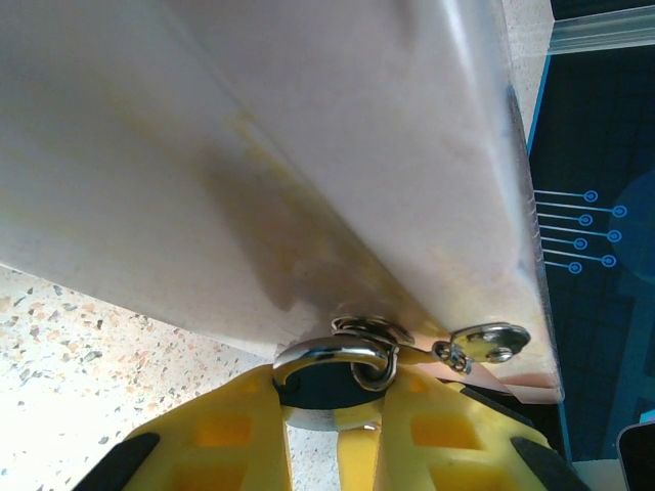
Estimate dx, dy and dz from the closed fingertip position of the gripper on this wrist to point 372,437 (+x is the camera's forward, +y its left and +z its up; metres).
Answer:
(0.018, -0.011, -0.020)

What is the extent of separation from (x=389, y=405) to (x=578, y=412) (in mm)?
643

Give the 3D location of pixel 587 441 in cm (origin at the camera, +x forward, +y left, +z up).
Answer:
(55.8, -36.9, -27.8)

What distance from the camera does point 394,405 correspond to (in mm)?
74

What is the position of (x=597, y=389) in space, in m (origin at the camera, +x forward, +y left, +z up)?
(0.562, -0.385, -0.206)

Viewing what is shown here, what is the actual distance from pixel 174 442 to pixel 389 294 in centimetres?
4.5

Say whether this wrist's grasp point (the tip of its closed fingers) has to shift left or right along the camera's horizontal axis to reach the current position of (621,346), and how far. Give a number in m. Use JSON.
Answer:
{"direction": "right", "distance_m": 0.412}

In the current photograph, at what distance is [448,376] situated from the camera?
0.132 metres

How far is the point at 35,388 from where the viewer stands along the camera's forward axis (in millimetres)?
132

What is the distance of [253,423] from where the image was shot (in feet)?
0.219

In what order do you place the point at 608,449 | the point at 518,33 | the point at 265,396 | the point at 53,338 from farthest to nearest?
the point at 608,449
the point at 518,33
the point at 53,338
the point at 265,396

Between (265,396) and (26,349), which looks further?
(26,349)

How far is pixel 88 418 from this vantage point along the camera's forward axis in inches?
5.83

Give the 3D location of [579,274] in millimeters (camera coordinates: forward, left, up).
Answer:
(595, -380, -45)

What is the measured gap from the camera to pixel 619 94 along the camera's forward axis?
0.602m

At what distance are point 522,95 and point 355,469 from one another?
56.5 cm

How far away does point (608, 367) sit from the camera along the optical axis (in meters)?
0.558

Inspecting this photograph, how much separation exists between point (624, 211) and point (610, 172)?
63mm

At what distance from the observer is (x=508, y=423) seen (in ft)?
0.216

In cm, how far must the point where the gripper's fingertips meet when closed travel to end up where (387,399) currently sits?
1.9

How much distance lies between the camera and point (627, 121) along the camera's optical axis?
590 mm

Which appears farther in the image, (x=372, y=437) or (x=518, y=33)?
(x=518, y=33)

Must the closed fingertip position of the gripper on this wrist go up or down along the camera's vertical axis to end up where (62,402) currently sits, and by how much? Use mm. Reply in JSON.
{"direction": "down", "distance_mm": 22}

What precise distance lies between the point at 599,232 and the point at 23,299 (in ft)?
2.245

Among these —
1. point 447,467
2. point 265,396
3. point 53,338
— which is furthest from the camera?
point 53,338

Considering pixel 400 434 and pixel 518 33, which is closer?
pixel 400 434

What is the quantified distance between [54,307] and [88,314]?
1.2cm
